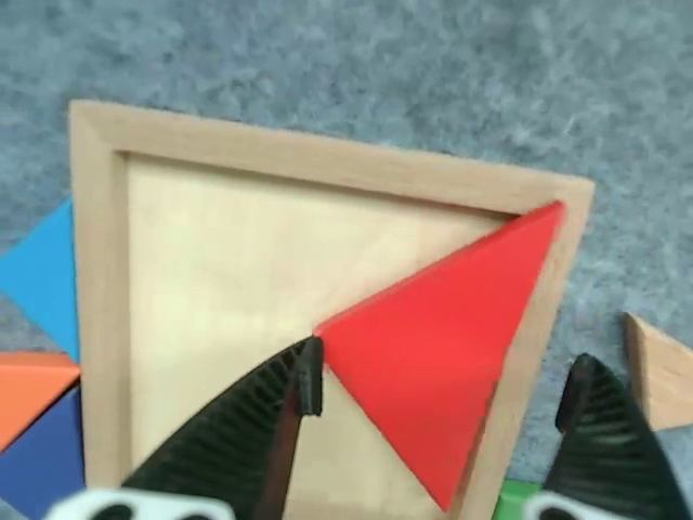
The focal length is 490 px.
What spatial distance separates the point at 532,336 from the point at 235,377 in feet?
0.268

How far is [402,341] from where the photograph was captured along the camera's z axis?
122 millimetres

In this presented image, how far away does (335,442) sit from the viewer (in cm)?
14.5

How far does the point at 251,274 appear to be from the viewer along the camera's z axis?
0.423 ft

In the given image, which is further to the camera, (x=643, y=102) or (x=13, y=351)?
(x=13, y=351)

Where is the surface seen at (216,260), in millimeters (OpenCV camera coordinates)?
(-37, 0, 128)

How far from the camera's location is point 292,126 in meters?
0.118

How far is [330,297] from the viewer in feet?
0.426

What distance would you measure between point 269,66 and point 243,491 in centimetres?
8.9

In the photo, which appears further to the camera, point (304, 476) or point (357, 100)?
point (304, 476)

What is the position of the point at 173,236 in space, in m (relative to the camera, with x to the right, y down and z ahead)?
(-0.048, -0.006, 0.126)

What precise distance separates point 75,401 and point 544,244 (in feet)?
0.436

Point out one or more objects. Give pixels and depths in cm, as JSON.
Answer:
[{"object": "tan triangle", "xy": [661, 363], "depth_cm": 12.4}]

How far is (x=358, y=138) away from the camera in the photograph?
0.118m

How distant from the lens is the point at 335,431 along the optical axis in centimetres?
14.4

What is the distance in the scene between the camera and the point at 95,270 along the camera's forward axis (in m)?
0.123

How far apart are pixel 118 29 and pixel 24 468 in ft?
0.419
